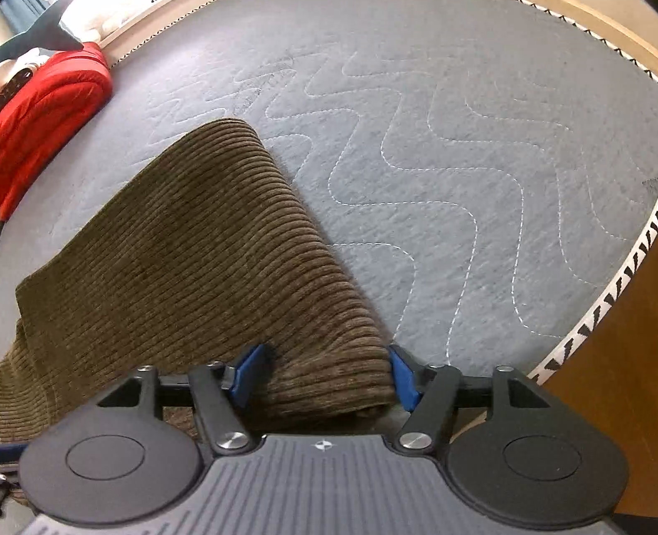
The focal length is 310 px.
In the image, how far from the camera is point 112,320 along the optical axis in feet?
0.54

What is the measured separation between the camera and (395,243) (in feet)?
0.66

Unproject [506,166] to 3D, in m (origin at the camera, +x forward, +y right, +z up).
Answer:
(0.212, 0.142, 0.083)

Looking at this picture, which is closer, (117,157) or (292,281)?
(292,281)

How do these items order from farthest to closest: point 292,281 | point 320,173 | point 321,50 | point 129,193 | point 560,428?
point 321,50 → point 320,173 → point 129,193 → point 292,281 → point 560,428

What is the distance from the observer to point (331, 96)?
294mm

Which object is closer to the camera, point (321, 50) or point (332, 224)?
point (332, 224)

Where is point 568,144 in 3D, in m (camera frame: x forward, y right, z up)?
(0.203, 0.216, 0.114)

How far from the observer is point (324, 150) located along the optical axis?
0.842 feet

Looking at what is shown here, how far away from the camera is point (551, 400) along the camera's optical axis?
6.4 cm

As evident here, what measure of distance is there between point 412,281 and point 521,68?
310mm

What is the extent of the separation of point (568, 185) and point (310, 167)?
21.4 centimetres

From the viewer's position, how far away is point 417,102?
0.26 m

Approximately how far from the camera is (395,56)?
311mm

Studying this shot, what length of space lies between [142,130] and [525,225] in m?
0.52

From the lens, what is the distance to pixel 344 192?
23.0cm

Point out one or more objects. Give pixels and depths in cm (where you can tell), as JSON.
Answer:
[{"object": "mattress", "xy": [473, 144], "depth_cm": 22.9}, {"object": "pants", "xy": [195, 256]}, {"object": "red folded blanket", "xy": [41, 123]}]

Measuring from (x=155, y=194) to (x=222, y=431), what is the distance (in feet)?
0.56
